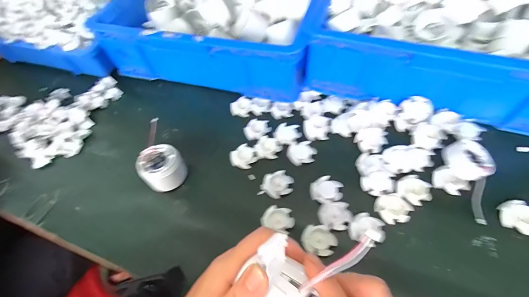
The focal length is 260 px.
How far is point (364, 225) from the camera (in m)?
0.33
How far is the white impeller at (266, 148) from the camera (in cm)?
43.0
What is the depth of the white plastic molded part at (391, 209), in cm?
35.2
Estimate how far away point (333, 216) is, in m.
0.35
